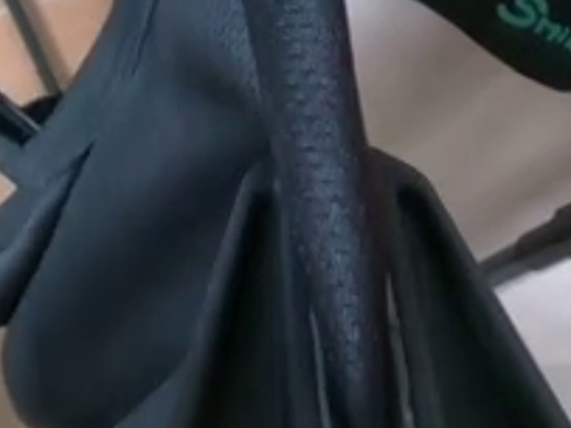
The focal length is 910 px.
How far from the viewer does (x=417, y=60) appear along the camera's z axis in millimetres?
1053

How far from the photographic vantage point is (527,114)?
0.92 metres

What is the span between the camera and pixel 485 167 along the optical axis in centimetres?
102.2

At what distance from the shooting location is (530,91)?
2.940 ft

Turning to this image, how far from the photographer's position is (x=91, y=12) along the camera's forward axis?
134.2 cm
